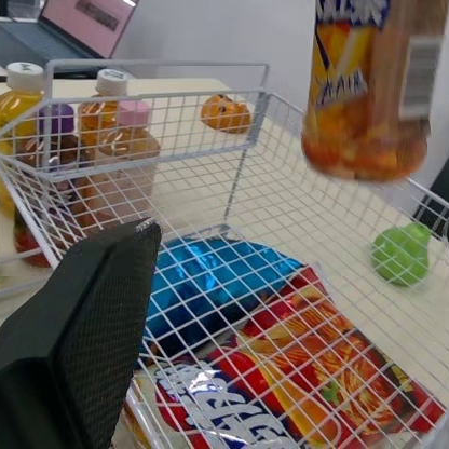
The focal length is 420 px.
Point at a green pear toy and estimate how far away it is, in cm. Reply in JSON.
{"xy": [399, 248], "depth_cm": 52.5}
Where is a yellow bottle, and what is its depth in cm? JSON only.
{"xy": [26, 77], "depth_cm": 38.3}
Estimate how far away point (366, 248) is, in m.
0.576
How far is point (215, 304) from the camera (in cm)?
32.7
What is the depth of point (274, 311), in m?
0.348
